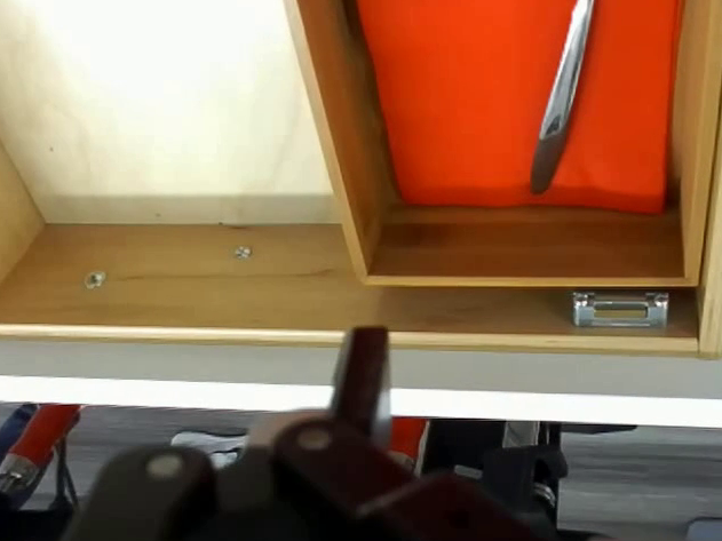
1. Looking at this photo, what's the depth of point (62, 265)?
Point (62, 265) sits about 48.2 cm away.
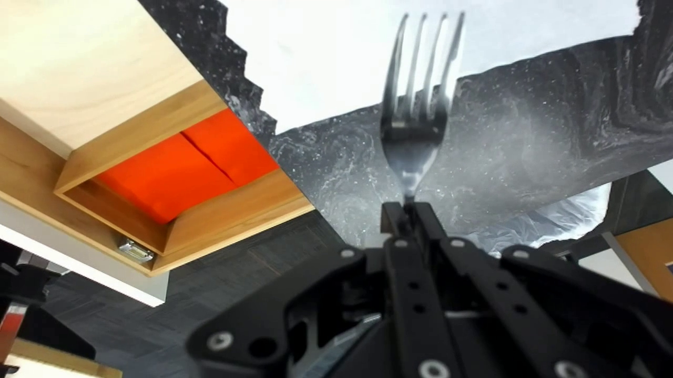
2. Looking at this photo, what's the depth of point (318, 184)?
Point (318, 184) sits about 32.0 cm away.
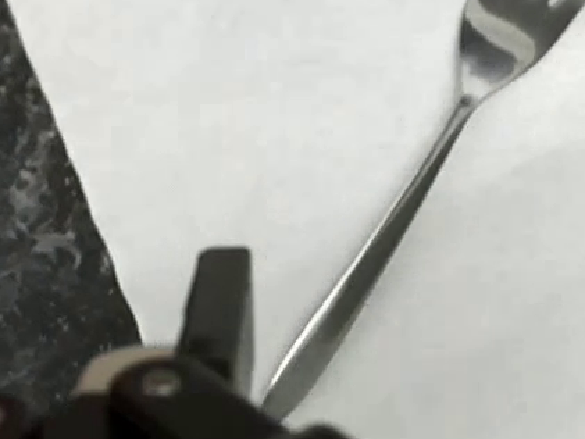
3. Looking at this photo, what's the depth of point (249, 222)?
Point (249, 222) sits about 29.3 cm away.
